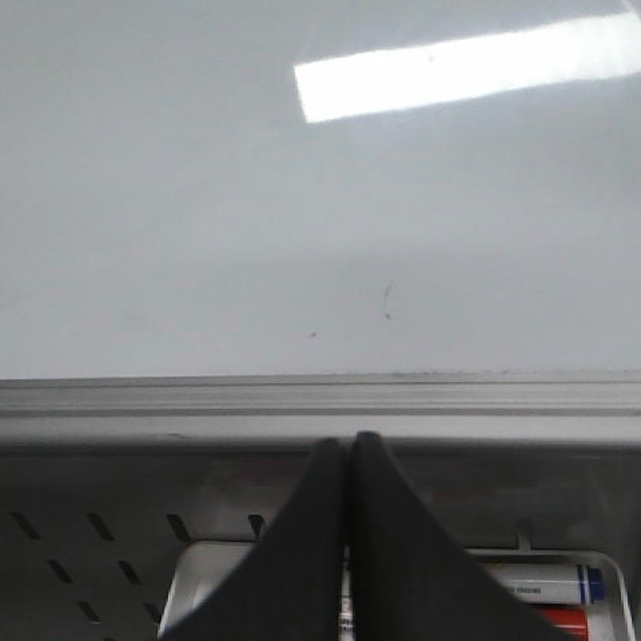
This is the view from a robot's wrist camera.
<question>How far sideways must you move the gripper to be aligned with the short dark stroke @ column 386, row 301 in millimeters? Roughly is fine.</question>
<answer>Right 12 mm</answer>
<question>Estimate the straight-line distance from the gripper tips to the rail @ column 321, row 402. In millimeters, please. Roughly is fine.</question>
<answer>80 mm</answer>
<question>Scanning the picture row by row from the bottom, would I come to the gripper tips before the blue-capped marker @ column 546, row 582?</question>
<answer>No</answer>
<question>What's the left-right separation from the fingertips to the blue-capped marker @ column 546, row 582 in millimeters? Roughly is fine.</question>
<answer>Right 77 mm</answer>
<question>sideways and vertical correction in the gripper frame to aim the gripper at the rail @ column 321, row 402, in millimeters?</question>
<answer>Left 9 mm; down 25 mm</answer>
